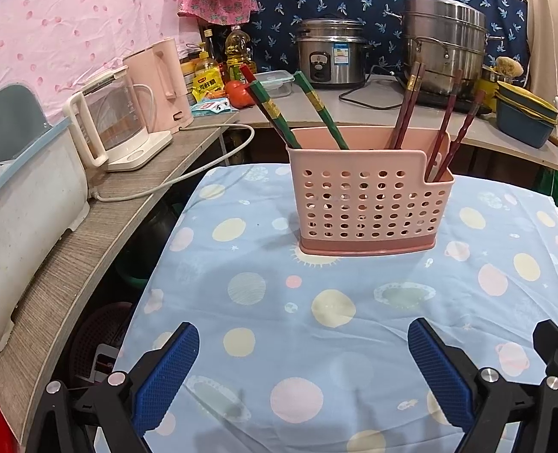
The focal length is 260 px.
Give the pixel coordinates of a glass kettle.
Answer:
(108, 126)

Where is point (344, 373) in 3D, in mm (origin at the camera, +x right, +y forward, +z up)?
(61, 216, -139)

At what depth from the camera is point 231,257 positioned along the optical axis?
1.145 ft

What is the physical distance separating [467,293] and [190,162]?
1.655ft

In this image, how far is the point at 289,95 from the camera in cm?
79.2

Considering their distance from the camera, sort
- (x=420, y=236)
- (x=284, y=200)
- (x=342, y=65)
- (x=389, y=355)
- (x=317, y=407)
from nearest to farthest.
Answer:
1. (x=317, y=407)
2. (x=389, y=355)
3. (x=420, y=236)
4. (x=284, y=200)
5. (x=342, y=65)

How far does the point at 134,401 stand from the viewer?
57 mm

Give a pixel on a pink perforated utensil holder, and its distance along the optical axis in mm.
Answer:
(369, 203), 268 mm

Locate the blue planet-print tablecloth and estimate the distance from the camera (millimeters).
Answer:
(301,309), 276 millimeters

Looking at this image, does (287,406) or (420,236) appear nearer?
(287,406)

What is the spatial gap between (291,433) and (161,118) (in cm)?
66.2

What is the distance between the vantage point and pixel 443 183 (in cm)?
24.1

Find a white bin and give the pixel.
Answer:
(15, 233)

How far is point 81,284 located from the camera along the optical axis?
0.883 ft

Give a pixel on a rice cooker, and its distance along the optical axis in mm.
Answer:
(331, 52), 700 mm

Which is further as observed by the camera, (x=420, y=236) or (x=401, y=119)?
(x=420, y=236)

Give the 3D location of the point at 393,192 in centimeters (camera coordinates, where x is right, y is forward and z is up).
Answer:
(11.9, 25.4, 3.7)

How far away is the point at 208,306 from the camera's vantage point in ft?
0.969

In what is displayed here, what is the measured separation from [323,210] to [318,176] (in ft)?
0.145

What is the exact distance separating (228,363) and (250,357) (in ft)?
0.079

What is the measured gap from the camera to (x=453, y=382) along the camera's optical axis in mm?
59

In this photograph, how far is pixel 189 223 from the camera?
419 millimetres
